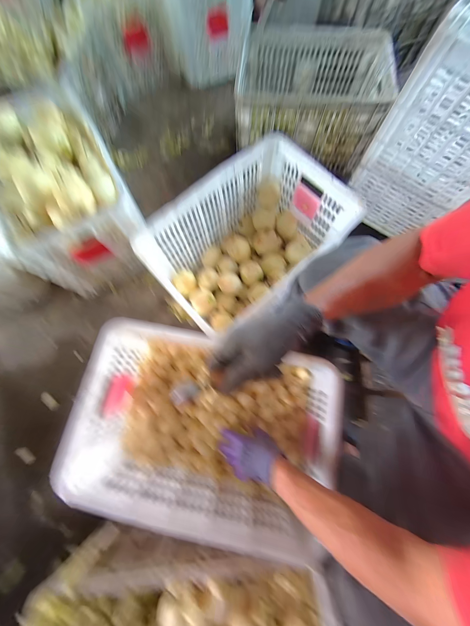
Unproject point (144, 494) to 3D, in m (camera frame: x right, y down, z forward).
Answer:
(-0.189, 0.379, 0.458)

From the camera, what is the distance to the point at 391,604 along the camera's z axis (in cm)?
22.6

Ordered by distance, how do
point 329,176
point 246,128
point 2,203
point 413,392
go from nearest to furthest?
1. point 413,392
2. point 329,176
3. point 2,203
4. point 246,128

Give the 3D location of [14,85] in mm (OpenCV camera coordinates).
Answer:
(-814, -840, 813)

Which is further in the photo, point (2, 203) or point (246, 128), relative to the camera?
point (246, 128)

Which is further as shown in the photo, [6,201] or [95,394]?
[6,201]

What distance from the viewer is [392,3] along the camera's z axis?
0.813 metres

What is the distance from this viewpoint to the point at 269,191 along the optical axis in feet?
2.426

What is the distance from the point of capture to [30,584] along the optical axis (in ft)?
1.974

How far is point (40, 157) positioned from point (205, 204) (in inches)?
19.89

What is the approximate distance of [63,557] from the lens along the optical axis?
62.2cm

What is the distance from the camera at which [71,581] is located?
39.6 centimetres

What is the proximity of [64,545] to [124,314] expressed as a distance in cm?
69.6

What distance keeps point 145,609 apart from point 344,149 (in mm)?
1407

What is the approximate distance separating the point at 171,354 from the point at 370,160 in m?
0.818

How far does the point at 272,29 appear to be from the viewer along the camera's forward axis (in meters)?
0.920

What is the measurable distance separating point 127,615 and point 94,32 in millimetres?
1791

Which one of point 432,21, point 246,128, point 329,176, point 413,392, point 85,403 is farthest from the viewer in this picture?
point 432,21

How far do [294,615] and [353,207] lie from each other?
0.877 m

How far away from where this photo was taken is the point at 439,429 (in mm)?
356

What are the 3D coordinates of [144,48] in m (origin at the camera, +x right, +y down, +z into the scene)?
(-0.417, -1.226, 1.020)

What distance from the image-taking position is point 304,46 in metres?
0.805

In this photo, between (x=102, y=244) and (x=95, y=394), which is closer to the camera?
(x=95, y=394)
